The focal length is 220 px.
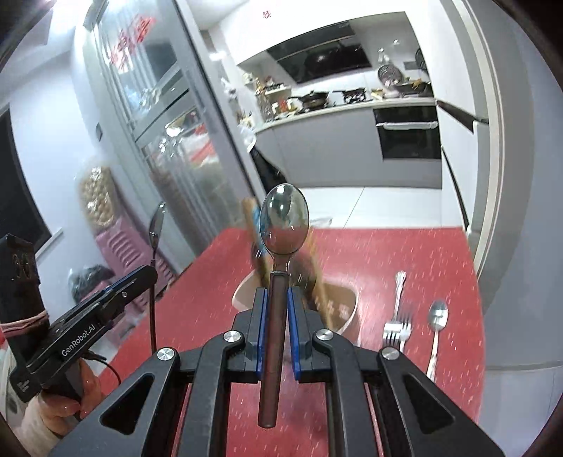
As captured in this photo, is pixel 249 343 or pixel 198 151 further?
pixel 198 151

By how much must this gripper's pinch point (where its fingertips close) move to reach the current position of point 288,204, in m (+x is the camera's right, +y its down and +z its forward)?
(0.007, -0.060, 0.012)

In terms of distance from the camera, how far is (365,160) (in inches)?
66.81

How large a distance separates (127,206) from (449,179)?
1.942m

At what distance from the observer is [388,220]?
1387 millimetres

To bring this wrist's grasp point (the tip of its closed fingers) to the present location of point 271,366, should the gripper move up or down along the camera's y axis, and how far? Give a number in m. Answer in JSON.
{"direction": "down", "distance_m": 0.024}

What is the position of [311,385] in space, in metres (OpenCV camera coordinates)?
(0.051, 0.210, 0.259)

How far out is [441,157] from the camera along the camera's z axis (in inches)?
49.59

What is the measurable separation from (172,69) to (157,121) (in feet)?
0.813

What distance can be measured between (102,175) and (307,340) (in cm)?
161.5

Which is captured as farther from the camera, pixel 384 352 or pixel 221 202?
pixel 221 202

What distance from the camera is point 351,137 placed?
64.18 inches

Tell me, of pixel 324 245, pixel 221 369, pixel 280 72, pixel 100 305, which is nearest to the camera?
pixel 221 369

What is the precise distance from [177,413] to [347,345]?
69mm

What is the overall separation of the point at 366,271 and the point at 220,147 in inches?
19.92

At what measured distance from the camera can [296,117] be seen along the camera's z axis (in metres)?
1.794

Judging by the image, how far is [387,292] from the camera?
0.341 m

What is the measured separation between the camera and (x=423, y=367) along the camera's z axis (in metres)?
0.210

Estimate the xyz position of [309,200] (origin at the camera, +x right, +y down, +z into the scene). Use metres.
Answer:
(0.318, -0.385, 2.041)

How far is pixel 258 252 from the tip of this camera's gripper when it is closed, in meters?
0.172

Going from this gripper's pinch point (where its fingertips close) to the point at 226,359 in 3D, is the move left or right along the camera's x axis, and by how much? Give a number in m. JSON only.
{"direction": "left", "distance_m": 0.019}

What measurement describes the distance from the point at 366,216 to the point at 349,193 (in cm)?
43.9

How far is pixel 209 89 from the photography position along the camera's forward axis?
47.0 cm

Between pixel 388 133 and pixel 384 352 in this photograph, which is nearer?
pixel 384 352

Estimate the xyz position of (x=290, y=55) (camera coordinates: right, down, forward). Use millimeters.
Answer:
(146, -1906, 1619)

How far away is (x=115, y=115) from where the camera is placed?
2.508ft

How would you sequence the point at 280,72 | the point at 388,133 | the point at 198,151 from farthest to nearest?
the point at 280,72 → the point at 388,133 → the point at 198,151
